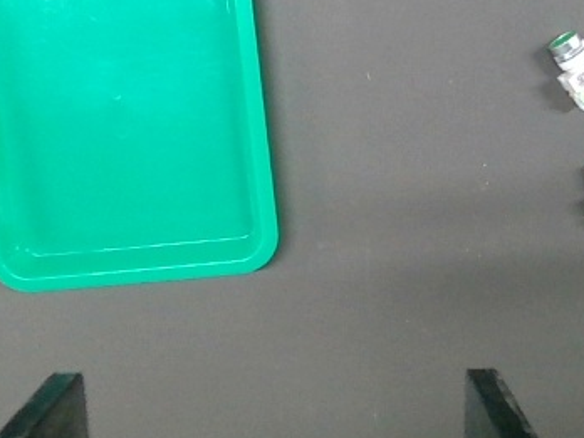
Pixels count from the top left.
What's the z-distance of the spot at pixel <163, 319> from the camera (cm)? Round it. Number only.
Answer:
64
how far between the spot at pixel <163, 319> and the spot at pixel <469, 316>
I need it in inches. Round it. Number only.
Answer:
11
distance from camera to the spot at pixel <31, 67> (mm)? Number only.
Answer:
570
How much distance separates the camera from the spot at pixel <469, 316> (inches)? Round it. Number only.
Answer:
24
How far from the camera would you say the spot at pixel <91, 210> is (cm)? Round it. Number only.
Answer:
61
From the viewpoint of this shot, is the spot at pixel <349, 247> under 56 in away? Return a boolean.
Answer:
True
